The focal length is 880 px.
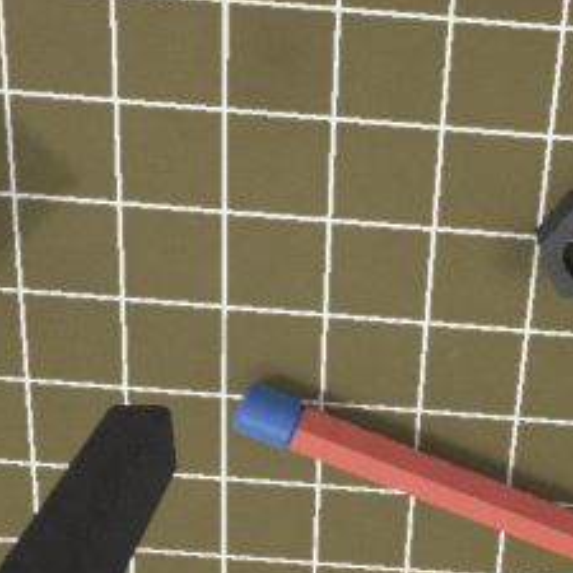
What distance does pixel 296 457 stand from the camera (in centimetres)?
20.7

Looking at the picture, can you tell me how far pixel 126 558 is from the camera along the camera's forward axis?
114mm

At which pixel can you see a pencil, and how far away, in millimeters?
(490,502), 192 millimeters

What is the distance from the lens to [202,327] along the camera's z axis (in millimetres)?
198

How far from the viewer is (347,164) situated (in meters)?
0.176

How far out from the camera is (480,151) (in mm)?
170

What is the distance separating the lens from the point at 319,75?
17.0cm
